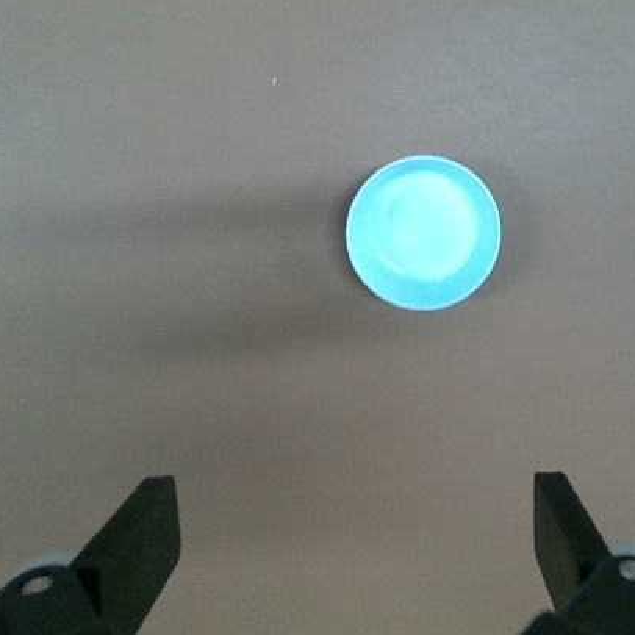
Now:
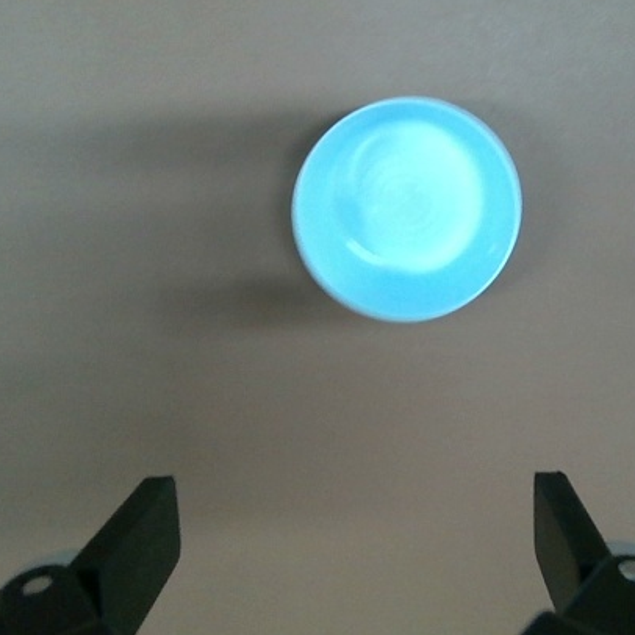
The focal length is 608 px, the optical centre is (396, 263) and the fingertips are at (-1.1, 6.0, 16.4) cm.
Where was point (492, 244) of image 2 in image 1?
[483, 257]
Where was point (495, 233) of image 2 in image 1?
[484, 249]
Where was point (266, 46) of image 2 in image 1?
[323, 126]
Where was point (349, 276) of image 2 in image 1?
[384, 283]
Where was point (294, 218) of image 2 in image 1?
[347, 242]
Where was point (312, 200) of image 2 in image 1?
[357, 231]
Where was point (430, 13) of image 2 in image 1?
[437, 99]
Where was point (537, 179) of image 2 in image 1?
[514, 210]
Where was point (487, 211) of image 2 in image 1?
[479, 234]
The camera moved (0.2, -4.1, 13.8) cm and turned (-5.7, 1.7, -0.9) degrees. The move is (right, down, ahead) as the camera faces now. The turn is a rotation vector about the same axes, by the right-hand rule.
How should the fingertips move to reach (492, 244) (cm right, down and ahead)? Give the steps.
Match in image 1: (483, 257)
Lens distortion: small
Without the rotation = (483, 257) rotated by (5.7, -1.7, 0.9) degrees = (466, 198)
Shift in y = 198 − 244 = -46 px
Pixels from centre = 198 − 263 = -65 px
Depth = (focal length × move down − pixels from centre × move ahead) ÷ shift = (608 × (-4.1) − (-65) × 13.8) ÷ (-46) = (-2492.8 − (-897)) ÷ (-46) = -1595.8 ÷ (-46) = 34.7 cm
Right of the camera = (x − centre x) × depth ÷ focal length = (492 − 396) × 34.7 ÷ 608 = 5.5 cm
Down from the camera = (y − centre y) × depth ÷ focal length = (244 − 263) × 34.7 ÷ 608 = -1.1 cm
Offset = (right, down, depth) − fingertips = (5.5, -1.1, 34.7) − (-1.1, 6.0, 16.4) = (6.6, -7.1, 18.3) cm
Would the fingertips close on that exact spot? no
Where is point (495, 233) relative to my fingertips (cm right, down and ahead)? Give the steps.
Match in image 1: (484, 249)
Lens distortion: small
Without the rotation = (484, 249) rotated by (5.7, -1.7, 0.9) degrees = (467, 190)
Shift in y = 190 − 233 = -43 px
Pixels from centre = 190 − 263 = -73 px
Depth = (focal length × move down − pixels from centre × move ahead) ÷ shift = (608 × (-4.1) − (-73) × 13.8) ÷ (-43) = (-2492.8 − (-1007.4)) ÷ (-43) = -1485.4 ÷ (-43) = 34.5 cm
Right of the camera = (x − centre x) × depth ÷ focal length = (495 − 396) × 34.5 ÷ 608 = 5.6 cm
Down from the camera = (y − centre y) × depth ÷ focal length = (233 − 263) × 34.5 ÷ 608 = -1.7 cm
Offset = (right, down, depth) − fingertips = (5.6, -1.7, 34.5) − (-1.1, 6.0, 16.4) = (6.7, -7.7, 18.1) cm
Would the fingertips close on that exact spot? no
